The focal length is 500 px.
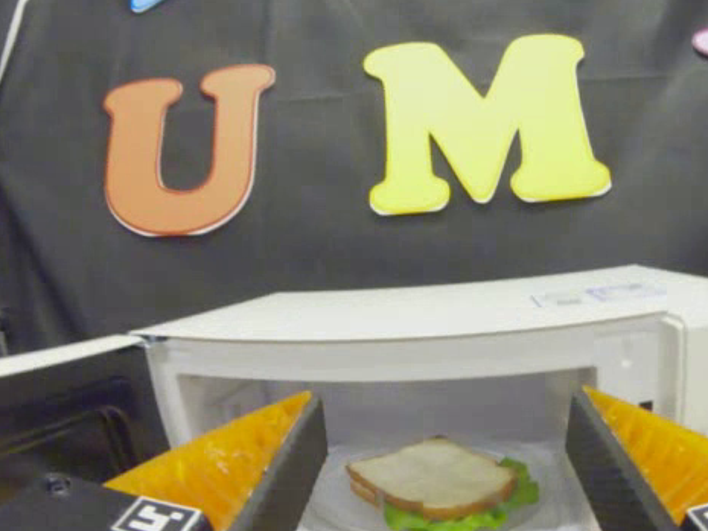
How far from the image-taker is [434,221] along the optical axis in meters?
0.697

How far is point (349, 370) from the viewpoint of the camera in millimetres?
294

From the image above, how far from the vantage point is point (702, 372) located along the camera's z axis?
0.219 metres

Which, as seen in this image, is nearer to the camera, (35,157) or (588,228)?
(588,228)

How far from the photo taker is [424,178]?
69.7 centimetres

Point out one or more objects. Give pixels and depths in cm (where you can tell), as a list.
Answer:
- white microwave oven (515, 320)
- sandwich (439, 484): 37.4 cm

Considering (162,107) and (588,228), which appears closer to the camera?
(588,228)

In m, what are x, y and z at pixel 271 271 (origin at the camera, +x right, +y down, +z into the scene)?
(-0.126, 0.012, 0.738)

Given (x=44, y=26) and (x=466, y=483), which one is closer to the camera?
(x=466, y=483)

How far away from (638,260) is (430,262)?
31.1 cm

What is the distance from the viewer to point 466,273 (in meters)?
0.688

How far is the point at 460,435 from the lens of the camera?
1.641 feet

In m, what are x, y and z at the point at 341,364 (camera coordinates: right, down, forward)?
(-0.009, 0.069, 0.295)

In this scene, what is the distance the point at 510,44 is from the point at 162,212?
640mm

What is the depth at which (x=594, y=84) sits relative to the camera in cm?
63.9

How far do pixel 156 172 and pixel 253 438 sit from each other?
0.717 metres

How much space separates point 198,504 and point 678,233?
2.389 ft

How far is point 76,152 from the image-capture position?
77.5 centimetres
